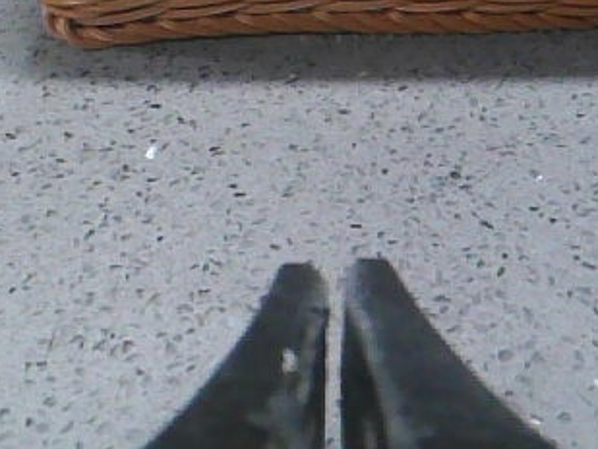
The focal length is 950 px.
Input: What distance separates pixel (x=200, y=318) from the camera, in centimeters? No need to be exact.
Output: ~18 centimeters.
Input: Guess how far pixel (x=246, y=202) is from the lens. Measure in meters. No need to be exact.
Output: ~0.20 meters.
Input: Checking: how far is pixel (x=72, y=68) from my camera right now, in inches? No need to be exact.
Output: ~10 inches.
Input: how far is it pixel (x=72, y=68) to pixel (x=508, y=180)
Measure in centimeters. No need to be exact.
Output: ~11 centimeters.
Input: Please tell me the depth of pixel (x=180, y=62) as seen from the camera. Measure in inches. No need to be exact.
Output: ~10 inches.
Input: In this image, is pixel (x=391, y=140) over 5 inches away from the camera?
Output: Yes.
